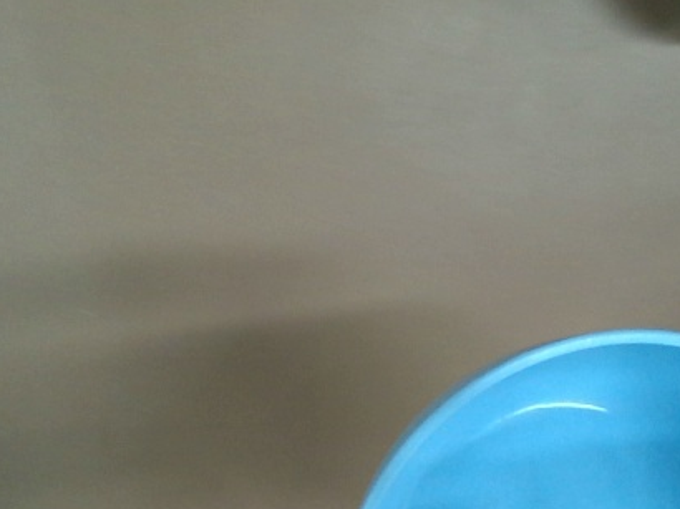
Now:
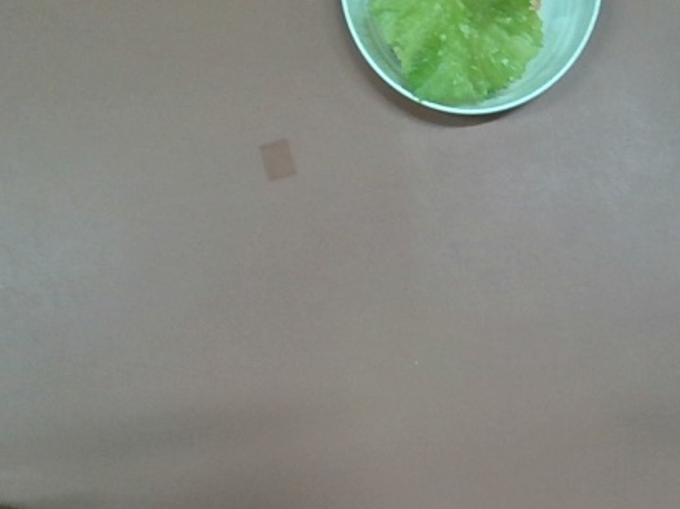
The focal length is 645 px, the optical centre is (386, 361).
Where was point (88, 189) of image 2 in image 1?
out of view
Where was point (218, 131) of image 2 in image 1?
out of view
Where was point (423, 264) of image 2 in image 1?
[84, 158]
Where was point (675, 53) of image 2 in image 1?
out of view
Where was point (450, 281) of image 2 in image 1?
[128, 188]
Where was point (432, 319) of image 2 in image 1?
[102, 245]
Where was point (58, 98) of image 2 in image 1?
out of view
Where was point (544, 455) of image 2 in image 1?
[276, 443]
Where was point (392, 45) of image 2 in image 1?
out of view
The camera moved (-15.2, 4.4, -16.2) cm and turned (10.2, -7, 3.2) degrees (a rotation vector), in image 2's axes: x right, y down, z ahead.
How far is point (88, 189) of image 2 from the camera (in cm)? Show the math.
In image 1: out of view, so can't triangulate
Depth ≈ 52.0 cm
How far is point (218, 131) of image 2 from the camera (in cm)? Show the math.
In image 1: out of view, so can't triangulate
Depth ≈ 51.5 cm
